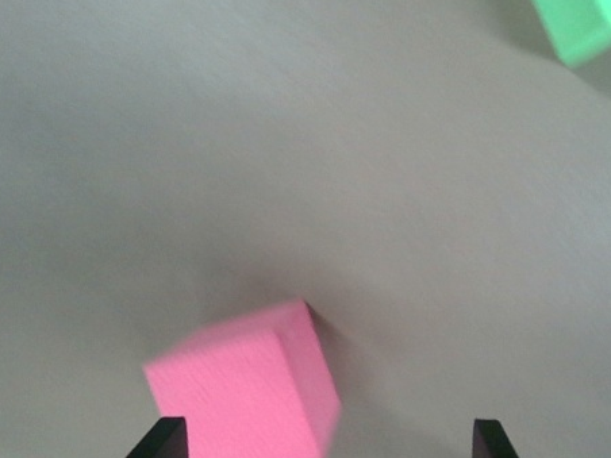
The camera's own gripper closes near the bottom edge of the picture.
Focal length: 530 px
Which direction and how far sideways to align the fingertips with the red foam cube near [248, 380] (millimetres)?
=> Left by 36 millimetres
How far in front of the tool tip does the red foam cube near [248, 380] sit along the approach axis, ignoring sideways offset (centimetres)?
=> About 5.0 centimetres
